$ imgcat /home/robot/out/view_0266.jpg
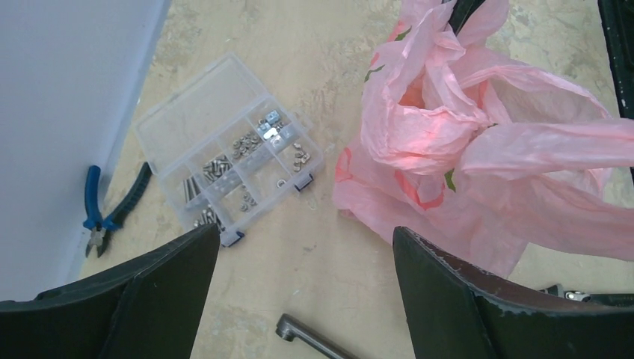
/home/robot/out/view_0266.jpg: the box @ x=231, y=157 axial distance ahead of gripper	259 millimetres.
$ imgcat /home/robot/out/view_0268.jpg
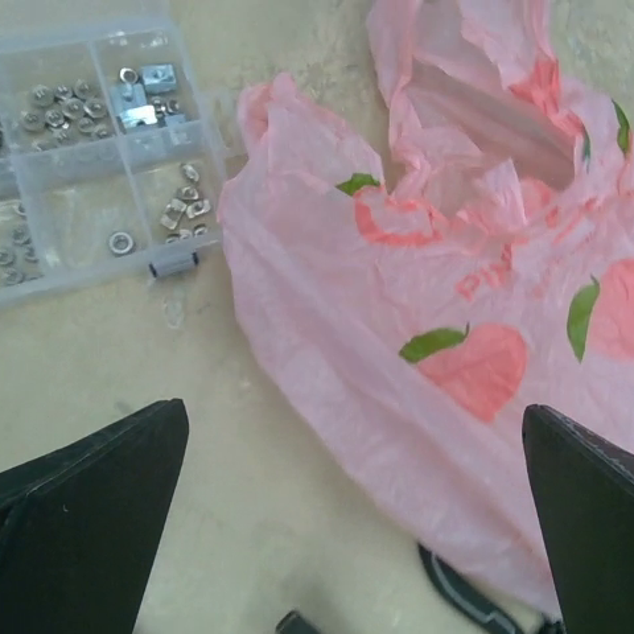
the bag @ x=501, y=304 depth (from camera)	317 millimetres.
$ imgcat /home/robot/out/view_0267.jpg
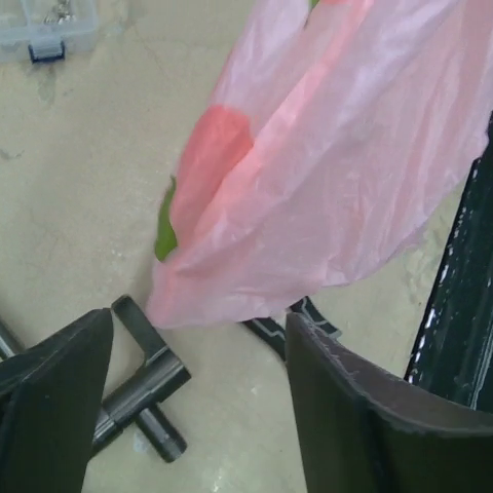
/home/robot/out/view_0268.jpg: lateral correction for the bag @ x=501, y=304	Right 75 millimetres.
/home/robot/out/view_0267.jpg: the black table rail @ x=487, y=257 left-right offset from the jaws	Right 261 millimetres.
